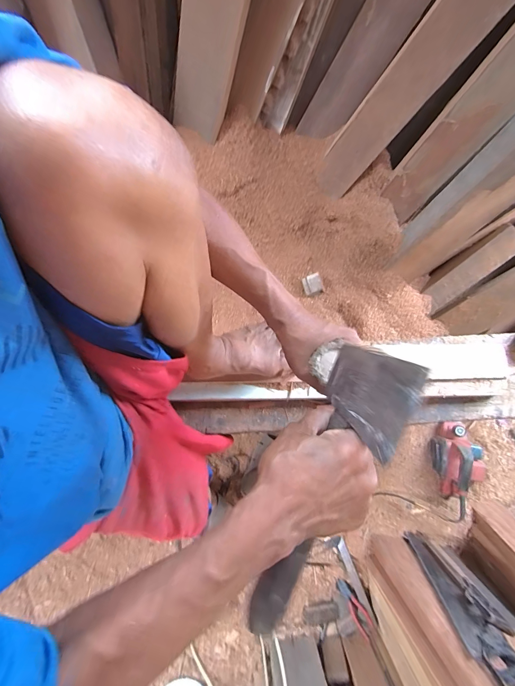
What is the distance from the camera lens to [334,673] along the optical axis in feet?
3.047

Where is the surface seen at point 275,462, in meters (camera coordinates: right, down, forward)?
(0.015, 0.100, 0.260)

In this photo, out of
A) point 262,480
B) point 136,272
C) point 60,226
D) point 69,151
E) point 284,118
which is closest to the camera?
point 69,151

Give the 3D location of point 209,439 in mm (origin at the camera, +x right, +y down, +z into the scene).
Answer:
(-89, 180, 580)

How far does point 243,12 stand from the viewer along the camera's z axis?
566 millimetres

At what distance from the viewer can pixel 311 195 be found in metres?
0.868

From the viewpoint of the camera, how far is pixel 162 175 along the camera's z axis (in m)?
0.196

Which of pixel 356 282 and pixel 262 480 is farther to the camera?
pixel 356 282

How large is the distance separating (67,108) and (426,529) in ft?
4.451

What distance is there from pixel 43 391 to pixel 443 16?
90.6cm

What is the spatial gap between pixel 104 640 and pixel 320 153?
0.954 meters

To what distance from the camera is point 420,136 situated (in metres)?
0.745

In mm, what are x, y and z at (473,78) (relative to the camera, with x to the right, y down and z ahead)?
(438, -538, 633)

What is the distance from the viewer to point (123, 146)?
6.93 inches

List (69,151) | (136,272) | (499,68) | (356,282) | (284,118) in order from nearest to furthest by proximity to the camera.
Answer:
1. (69,151)
2. (136,272)
3. (499,68)
4. (284,118)
5. (356,282)

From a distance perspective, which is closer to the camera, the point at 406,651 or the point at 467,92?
the point at 467,92

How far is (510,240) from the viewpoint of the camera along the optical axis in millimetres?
885

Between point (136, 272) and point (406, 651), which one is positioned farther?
point (406, 651)

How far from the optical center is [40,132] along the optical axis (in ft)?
0.513

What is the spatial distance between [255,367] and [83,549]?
103.7 cm

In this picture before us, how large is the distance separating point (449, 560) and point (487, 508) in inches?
8.88

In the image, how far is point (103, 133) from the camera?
0.169m

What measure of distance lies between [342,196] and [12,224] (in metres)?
0.858
